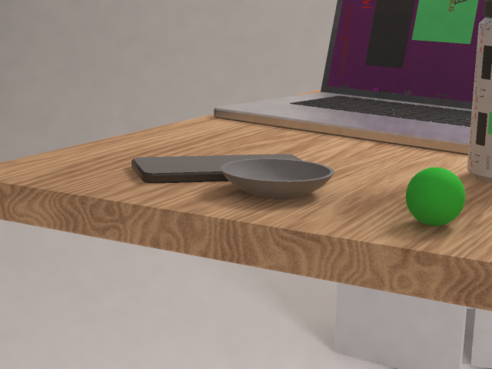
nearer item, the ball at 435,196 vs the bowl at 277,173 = The ball
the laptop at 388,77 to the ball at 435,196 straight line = 2 ft
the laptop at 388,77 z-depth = 4 ft
